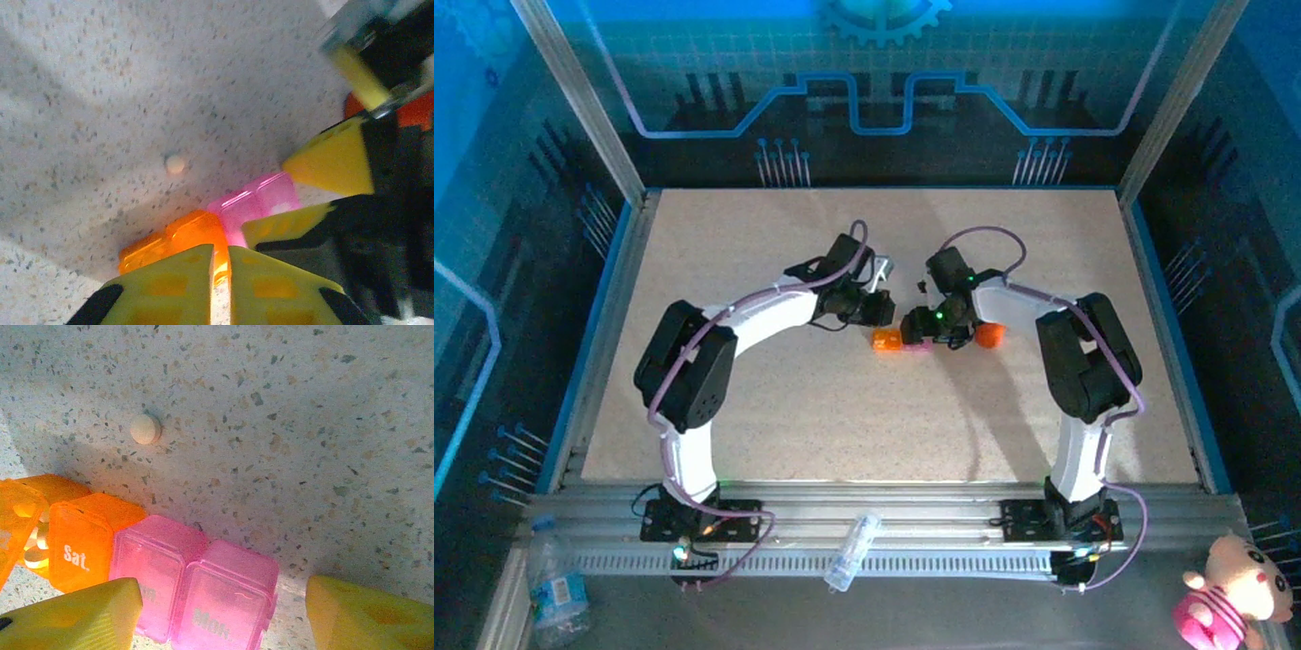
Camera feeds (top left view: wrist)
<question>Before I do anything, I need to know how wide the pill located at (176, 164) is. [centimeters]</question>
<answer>Approx. 1.2 centimeters</answer>
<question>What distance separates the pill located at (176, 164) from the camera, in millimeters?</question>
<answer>Approx. 158 millimeters</answer>
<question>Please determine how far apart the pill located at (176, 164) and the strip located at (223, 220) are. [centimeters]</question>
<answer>Approx. 4.4 centimeters</answer>
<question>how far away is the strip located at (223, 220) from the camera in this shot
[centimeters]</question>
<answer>Approx. 15.1 centimeters</answer>
